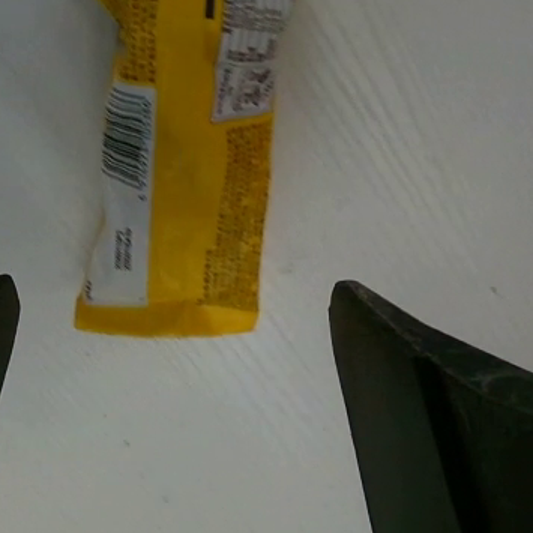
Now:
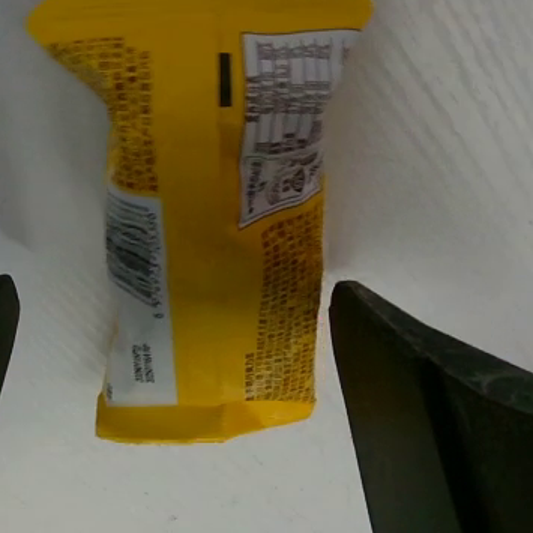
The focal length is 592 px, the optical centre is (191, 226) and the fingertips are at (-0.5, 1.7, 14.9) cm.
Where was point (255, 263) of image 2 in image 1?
[220, 157]
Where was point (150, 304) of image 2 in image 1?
[137, 186]
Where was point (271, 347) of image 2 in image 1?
[226, 244]
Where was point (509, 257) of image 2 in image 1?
[409, 185]
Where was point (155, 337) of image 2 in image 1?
[137, 222]
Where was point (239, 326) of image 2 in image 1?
[203, 218]
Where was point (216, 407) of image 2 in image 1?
[178, 305]
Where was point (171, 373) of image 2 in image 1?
[145, 266]
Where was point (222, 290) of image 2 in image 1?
[194, 179]
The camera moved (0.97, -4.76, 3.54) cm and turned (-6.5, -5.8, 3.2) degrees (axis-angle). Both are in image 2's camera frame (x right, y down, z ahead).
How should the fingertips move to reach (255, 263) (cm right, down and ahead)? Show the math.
In image 1: (220, 157)
Lens distortion: small
Without the rotation = (220, 157) rotated by (6.5, 5.8, -3.2) degrees = (276, 83)
Disparity in y = 83 - 263 = -180 px
Pixels from centre = 83 - 226 = -143 px
Depth = (focal length * move down - pixels from centre * move ahead) / disparity = (592 * (-4.76) - (-143) * 3.54) / (-180) = (-2817.92 - (-506.22)) / (-180) = -2311.7 / (-180) = 12.8 cm
Right of the camera = (x - centre x) * depth / focal length = (255 - 191) * 12.8 / 592 = 1.4 cm
Down from the camera = (y - centre y) * depth / focal length = (263 - 226) * 12.8 / 592 = 0.8 cm
From the fingertips = (right, down, depth) - fingertips = (1.4, 0.8, 12.8) - (-0.5, 1.7, 14.9) = (1.9, -0.9, -2.1) cm
Would closing now pinch that exact spot? no
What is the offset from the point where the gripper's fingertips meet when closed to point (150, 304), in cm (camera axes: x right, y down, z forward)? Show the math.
In image 1: (137, 186)
Lens distortion: small
Without the rotation = (137, 186) rotated by (6.5, 5.8, -3.2) degrees = (193, 119)
Disparity in y = 119 - 304 = -185 px
Pixels from centre = 119 - 226 = -107 px
Depth = (focal length * move down - pixels from centre * move ahead) / disparity = (592 * (-4.76) - (-107) * 3.54) / (-185) = (-2817.92 - (-378.78)) / (-185) = -2439.14 / (-185) = 13.2 cm
Right of the camera = (x - centre x) * depth / focal length = (150 - 191) * 13.2 / 592 = -0.9 cm
Down from the camera = (y - centre y) * depth / focal length = (304 - 226) * 13.2 / 592 = 1.7 cm
From the fingertips = (right, down, depth) - fingertips = (-0.9, 1.7, 13.2) - (-0.5, 1.7, 14.9) = (-0.4, 0.0, -1.7) cm
Would closing now pinch that exact spot? maybe
